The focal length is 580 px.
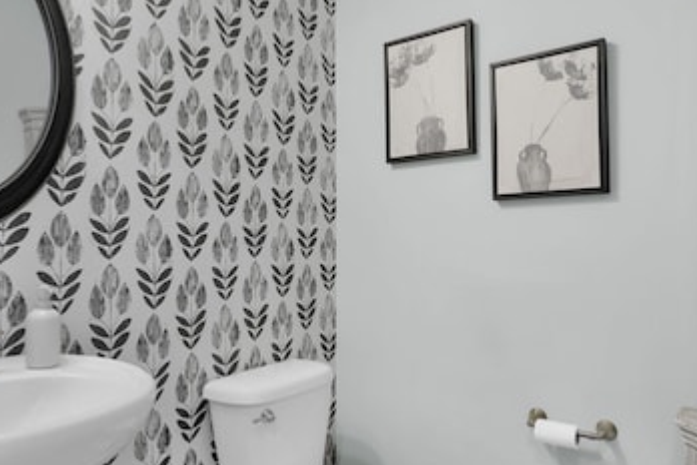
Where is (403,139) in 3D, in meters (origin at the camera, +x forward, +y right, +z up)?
(2.08, 0.19, 0.33)

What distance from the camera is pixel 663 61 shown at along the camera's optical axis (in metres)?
1.59

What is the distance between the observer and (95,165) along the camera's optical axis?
1.47 metres

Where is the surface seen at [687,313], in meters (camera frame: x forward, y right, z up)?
(1.54, 0.88, -0.21)

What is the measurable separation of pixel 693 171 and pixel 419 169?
0.83 m

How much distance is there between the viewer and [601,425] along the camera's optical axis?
5.36 feet

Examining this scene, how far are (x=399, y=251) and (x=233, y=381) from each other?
0.75m

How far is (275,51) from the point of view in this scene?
6.63 feet

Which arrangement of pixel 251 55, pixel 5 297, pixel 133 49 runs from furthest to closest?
pixel 251 55 > pixel 133 49 > pixel 5 297

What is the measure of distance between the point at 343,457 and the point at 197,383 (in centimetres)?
79

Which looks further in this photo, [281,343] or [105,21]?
[281,343]

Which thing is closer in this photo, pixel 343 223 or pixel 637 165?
pixel 637 165

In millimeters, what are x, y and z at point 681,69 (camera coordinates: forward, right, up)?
(1562, 870, 426)

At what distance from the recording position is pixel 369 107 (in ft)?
7.21

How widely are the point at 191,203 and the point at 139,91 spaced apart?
13.7 inches

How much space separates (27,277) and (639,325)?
1.59 meters

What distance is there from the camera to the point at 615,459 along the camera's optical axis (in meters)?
1.64

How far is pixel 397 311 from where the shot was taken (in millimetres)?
2095

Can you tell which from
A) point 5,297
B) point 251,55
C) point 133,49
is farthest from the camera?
point 251,55

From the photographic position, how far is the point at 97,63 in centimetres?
148

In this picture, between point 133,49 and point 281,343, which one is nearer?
point 133,49

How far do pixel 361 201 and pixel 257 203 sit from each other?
445 mm

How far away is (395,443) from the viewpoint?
209 centimetres
